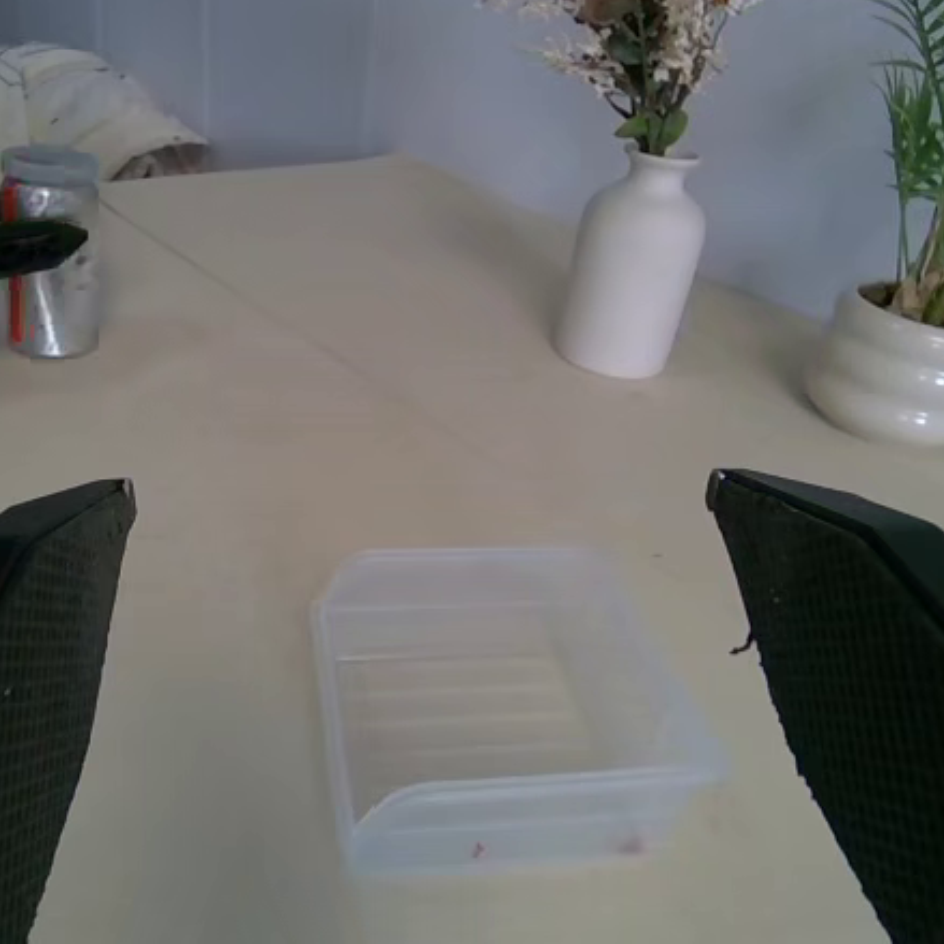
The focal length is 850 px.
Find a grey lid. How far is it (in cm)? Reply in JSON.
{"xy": [37, 164], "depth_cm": 45.8}
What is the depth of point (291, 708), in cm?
30.1
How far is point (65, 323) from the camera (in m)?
0.498
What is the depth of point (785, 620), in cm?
8.7
